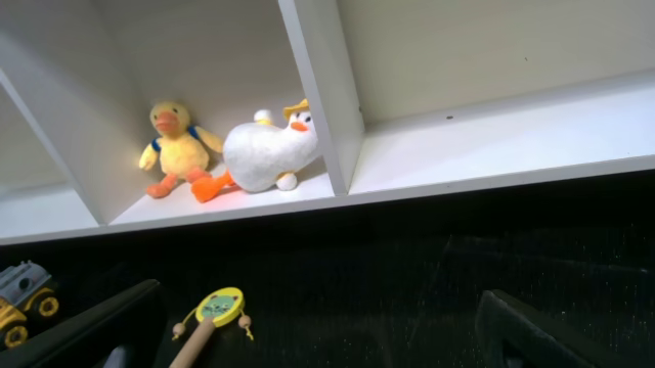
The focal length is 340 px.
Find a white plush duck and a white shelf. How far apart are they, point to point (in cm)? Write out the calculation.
White plush duck: at (264, 153), depth ≈ 30.9 cm
White shelf: at (491, 122), depth ≈ 32.4 cm
Gap across the image ≈ 22.0 cm
Depth gap = 32.4 − 30.9 = 1.5 cm
Total distance = √(gap across the image² + depth gap²) = √(22.0² + 1.5²) = 22.1 cm
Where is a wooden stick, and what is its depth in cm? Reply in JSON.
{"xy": [211, 317], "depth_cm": 32.1}
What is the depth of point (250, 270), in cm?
36.6
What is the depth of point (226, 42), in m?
0.371
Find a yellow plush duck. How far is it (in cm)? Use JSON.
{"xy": [176, 146], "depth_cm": 39.4}
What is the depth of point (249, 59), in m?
0.376
